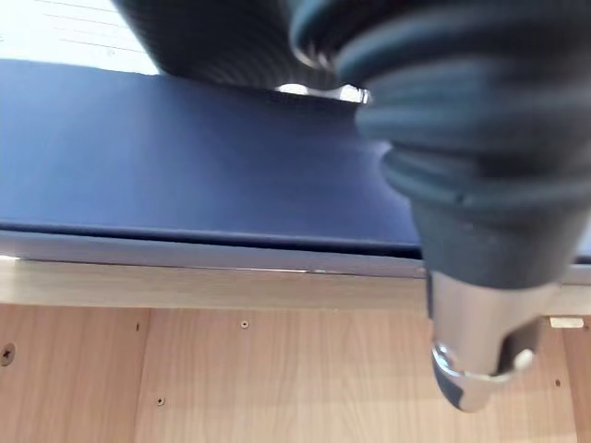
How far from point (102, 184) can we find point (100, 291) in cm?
3.4

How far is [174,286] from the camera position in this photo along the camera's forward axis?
0.282ft

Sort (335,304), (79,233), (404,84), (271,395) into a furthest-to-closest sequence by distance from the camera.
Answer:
(271,395)
(335,304)
(79,233)
(404,84)

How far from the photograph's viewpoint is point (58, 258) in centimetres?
8.0

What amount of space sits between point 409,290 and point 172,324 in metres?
0.348

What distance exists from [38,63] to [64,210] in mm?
50

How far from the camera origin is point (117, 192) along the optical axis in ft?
0.232

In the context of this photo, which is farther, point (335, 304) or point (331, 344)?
point (331, 344)

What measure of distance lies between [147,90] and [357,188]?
0.219 feet

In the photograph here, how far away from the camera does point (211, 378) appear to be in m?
0.358

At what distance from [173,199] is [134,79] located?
0.041 meters

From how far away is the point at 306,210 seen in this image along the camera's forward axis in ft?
0.244

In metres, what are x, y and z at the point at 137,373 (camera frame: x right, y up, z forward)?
(-0.183, -0.156, 0.307)

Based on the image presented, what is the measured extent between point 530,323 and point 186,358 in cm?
38.2

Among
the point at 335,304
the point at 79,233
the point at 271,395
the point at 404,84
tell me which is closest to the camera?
the point at 404,84

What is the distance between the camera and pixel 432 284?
2.61 inches

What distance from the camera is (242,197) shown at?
0.074 meters

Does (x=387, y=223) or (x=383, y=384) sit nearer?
(x=387, y=223)

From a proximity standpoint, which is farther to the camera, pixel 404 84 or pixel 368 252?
pixel 368 252

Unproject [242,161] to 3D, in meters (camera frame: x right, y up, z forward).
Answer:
(-0.017, 0.019, 0.077)

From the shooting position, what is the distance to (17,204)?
68mm

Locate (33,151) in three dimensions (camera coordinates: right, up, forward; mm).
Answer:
(-70, 20, 72)

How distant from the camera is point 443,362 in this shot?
76mm
